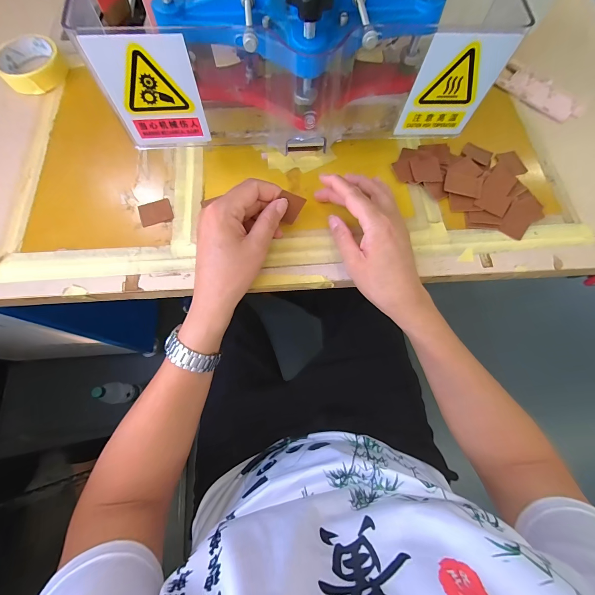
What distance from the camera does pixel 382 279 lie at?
0.293m

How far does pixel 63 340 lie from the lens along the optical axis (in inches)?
42.52

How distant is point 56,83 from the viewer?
0.420 meters

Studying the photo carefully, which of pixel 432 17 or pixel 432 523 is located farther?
pixel 432 17

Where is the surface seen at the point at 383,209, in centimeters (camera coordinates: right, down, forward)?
(10.0, -10.3, 33.1)

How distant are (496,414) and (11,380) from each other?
140.7cm

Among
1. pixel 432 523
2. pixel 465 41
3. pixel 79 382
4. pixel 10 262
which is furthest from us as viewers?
pixel 79 382

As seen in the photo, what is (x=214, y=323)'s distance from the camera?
0.292m

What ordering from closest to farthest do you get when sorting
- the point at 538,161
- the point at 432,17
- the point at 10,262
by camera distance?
1. the point at 432,17
2. the point at 10,262
3. the point at 538,161

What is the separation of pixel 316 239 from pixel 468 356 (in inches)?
8.81

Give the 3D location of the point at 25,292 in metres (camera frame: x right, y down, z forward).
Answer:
(-0.313, -0.006, 0.327)

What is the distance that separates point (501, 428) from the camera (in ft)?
1.013

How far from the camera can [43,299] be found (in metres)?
0.330

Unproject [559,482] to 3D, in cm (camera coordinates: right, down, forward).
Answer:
(27.1, 19.1, 29.3)

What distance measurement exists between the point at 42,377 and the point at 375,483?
51.68 inches

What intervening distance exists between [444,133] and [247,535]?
1.465 ft

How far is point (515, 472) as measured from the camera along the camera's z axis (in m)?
0.303

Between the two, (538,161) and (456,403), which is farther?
(538,161)

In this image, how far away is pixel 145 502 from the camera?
0.279 m

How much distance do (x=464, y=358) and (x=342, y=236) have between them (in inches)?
7.68

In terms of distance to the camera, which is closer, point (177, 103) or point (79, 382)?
point (177, 103)

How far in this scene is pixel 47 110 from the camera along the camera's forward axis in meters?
0.409

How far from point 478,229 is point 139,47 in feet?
1.321
